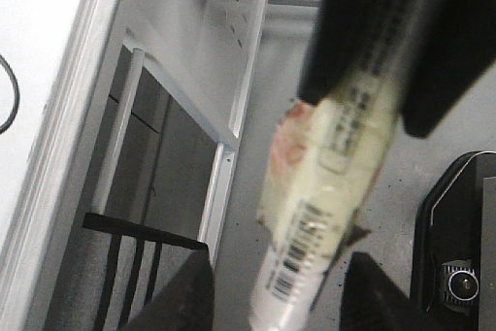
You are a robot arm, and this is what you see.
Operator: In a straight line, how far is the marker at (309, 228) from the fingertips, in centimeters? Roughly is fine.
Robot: 3 cm
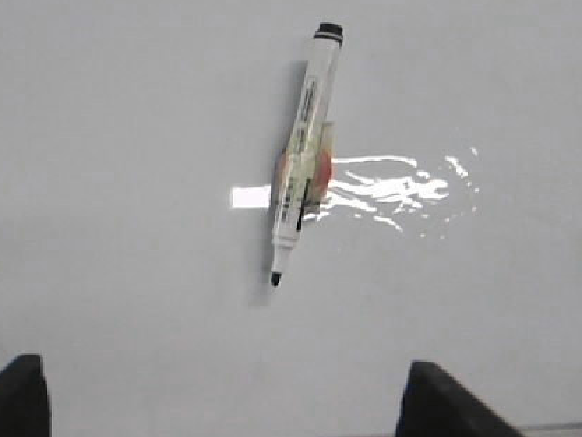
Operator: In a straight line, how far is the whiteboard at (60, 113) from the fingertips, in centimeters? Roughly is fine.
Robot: 28 cm
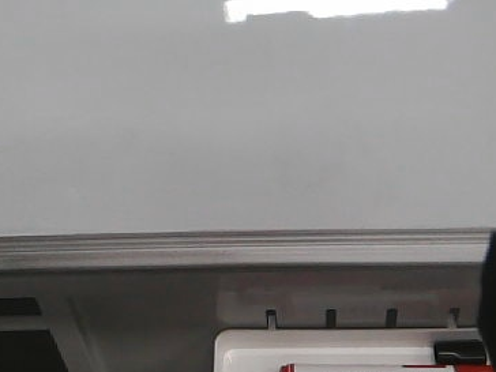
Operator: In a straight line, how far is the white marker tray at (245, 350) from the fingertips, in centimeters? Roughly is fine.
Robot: 36 cm
